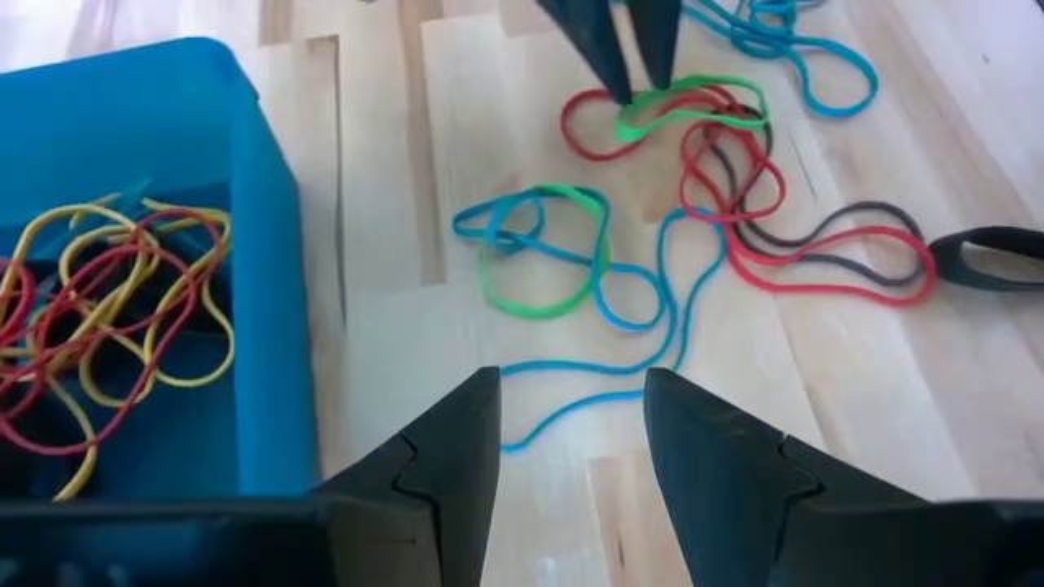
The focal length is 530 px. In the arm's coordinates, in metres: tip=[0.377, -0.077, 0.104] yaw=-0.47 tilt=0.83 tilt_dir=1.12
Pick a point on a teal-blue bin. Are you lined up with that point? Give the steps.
Teal-blue bin: at (118, 119)
Going straight down, the gripper lands at: (560, 469)
Error right in the picture ≈ -0.170 m
Error up in the picture ≈ 0.122 m
Picture right, in the arm's axes = (cos(yaw), sin(yaw)) = (cos(-0.47), sin(-0.47)) = (0.892, -0.453)
Picture up, in the arm's axes = (-sin(yaw), cos(yaw)) = (0.453, 0.892)
Move = error right × picture right + error up × picture up = -0.170 × (0.892, -0.453) + 0.122 × (0.453, 0.892) = (-0.096, 0.186) m
Target = tip + move = (0.377, -0.077) + (-0.096, 0.186) = (0.281, 0.109) m
Distance to move = √((-0.096)² + 0.186²) = 0.209 m
Lined up (within 0.02 m)? 0.209 ≥ 0.02, so no
